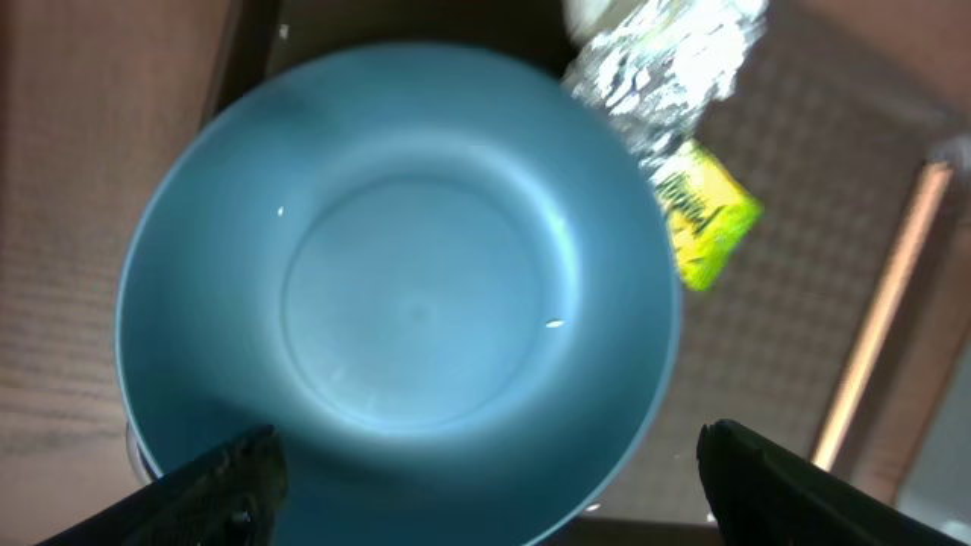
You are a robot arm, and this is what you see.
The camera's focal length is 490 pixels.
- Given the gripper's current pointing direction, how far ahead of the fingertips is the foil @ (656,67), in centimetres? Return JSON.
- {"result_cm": 13.9}
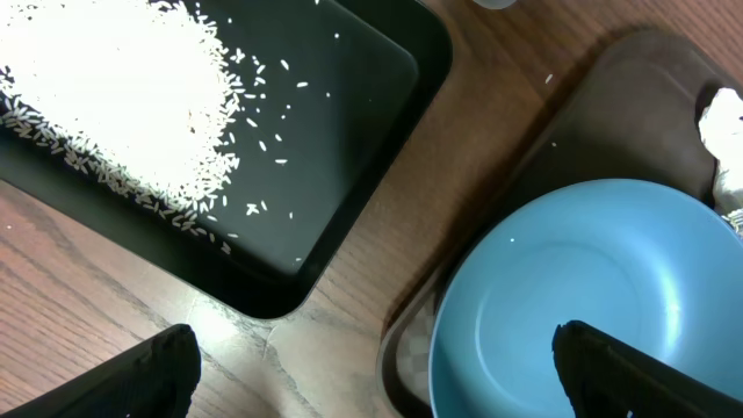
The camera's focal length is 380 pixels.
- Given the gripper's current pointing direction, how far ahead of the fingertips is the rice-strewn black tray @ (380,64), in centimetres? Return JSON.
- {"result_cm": 17.3}
